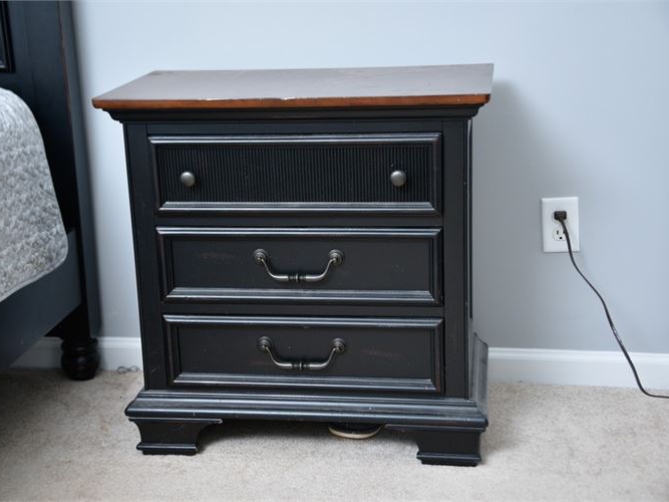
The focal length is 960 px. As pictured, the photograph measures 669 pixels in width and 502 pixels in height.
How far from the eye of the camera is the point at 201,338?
1571mm

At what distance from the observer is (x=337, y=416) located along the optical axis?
1552 millimetres

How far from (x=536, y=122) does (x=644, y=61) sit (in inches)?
8.2

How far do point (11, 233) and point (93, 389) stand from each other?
0.43m

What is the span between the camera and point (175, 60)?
5.90ft

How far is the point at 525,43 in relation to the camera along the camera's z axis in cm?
171

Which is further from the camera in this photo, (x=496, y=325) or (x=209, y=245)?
(x=496, y=325)

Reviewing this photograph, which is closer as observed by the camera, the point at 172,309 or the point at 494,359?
the point at 172,309

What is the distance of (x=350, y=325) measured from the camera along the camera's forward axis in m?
1.52

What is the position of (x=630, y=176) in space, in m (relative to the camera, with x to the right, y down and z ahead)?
(0.53, -0.13, 1.74)

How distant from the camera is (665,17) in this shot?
1.66 m

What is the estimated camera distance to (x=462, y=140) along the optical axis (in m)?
1.40

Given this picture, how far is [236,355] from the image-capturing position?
5.15ft

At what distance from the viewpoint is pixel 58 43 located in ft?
5.77

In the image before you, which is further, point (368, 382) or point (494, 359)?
point (494, 359)

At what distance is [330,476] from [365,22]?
80 cm

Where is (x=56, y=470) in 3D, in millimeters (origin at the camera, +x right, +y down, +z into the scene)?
(-454, 358, 1566)

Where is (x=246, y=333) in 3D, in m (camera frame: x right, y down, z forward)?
(-0.14, 0.13, 1.56)

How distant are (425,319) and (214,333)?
345mm

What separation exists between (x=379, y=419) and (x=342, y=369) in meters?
0.10

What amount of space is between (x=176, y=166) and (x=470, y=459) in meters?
0.65
